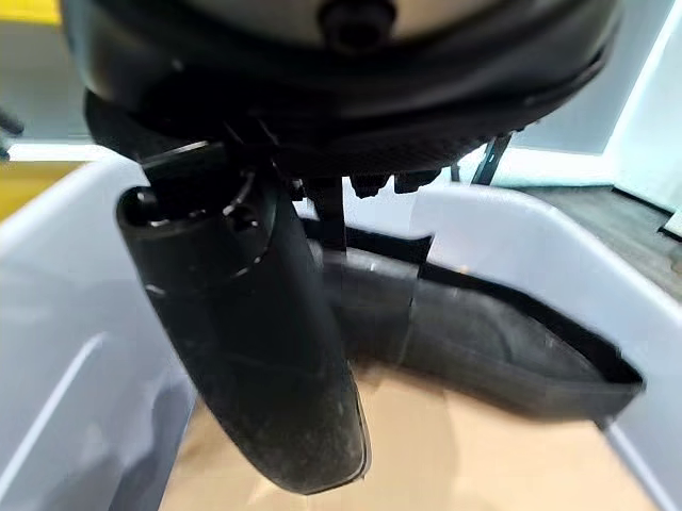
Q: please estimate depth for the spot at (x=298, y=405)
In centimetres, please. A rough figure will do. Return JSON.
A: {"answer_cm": 7}
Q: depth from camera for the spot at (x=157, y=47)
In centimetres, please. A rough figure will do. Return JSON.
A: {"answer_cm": 4}
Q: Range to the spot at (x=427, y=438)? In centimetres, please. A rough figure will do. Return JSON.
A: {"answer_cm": 20}
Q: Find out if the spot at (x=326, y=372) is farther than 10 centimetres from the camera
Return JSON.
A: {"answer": false}
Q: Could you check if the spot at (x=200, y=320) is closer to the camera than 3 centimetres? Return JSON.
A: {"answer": false}
